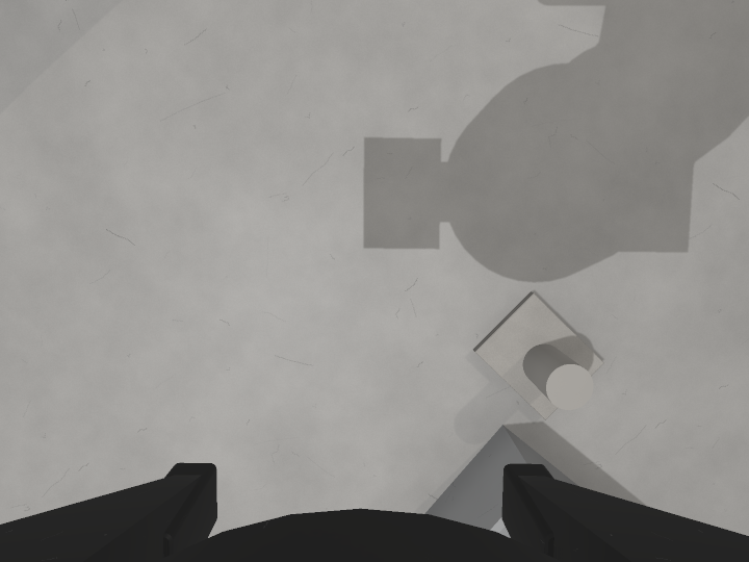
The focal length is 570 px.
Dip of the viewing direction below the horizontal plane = 83°
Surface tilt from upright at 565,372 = 89°
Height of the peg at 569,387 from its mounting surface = 5.0 centimeters
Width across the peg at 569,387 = 2.7 centimeters
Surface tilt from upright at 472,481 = 0°
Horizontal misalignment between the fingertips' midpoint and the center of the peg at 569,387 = 12.2 centimeters
